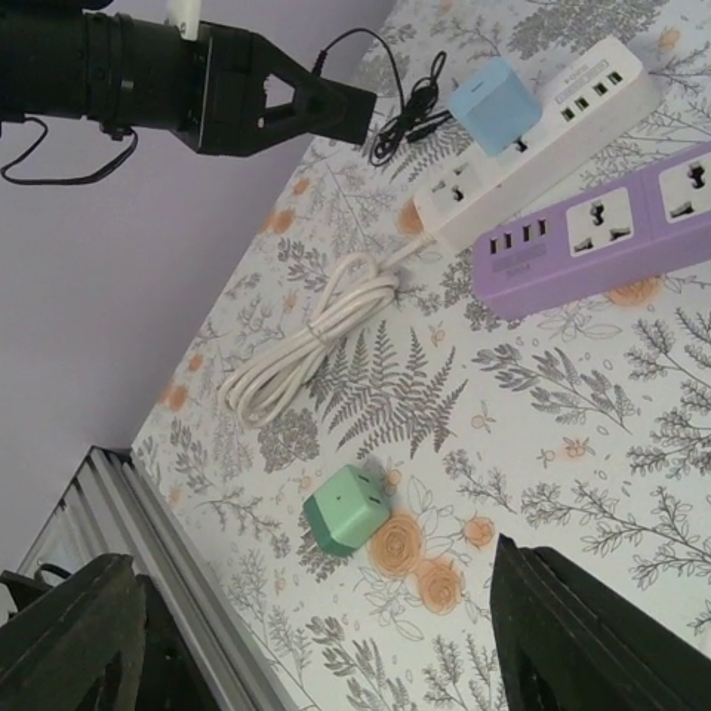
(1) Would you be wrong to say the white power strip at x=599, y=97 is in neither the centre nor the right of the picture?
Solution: yes
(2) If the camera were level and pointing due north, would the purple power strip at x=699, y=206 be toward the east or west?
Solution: east
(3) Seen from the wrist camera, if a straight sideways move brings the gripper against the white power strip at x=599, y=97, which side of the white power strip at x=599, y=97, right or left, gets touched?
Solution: left
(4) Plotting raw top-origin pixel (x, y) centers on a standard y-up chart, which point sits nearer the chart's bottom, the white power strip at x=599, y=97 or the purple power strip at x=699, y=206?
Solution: the white power strip
